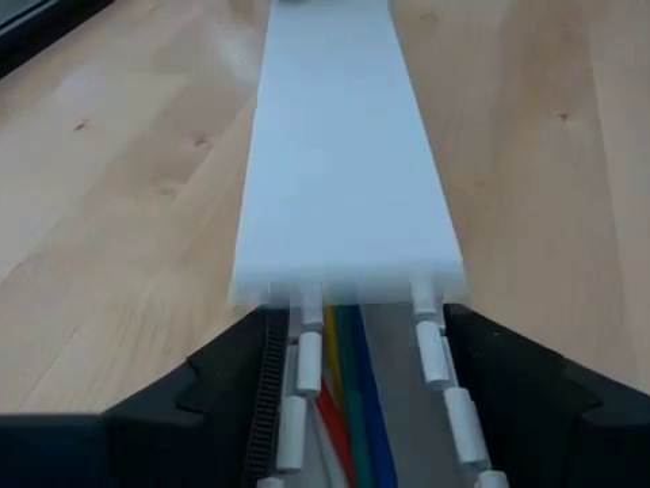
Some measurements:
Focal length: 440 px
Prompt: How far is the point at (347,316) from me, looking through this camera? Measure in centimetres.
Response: 13.3

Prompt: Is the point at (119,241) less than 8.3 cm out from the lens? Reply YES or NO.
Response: NO.

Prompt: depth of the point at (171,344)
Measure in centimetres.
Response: 14.1

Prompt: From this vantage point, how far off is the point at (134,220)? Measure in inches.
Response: 7.1

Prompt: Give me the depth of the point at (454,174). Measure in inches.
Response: 7.3

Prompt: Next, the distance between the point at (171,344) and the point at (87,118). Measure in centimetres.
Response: 15.5

